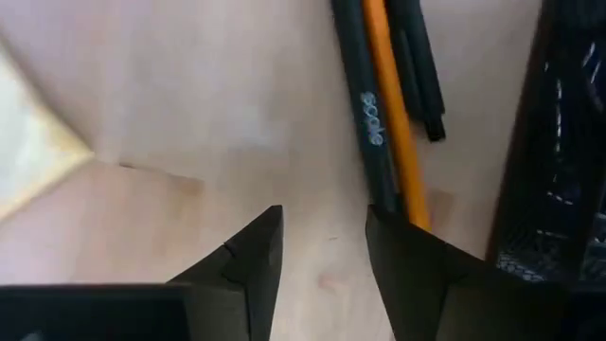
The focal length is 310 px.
> need the TCP aimed at the orange pencil at [398, 133], camera frame up or down?
up
> how much left or right till im lined up with the orange pencil at [398, 133]
A rough figure will do. Say it as you would aloud.
right three centimetres
> Is the dark pen at [371, 123] further left than the gripper is?
nope
> Along the approach direction, how far is the orange pencil at [398, 133] past the fingertips? A rough figure will do. Say it as you would aloud.
two centimetres
> Distance of the dark pen at [371, 123] from the lens? A rough figure will do. Say it as you would aloud.
twelve centimetres
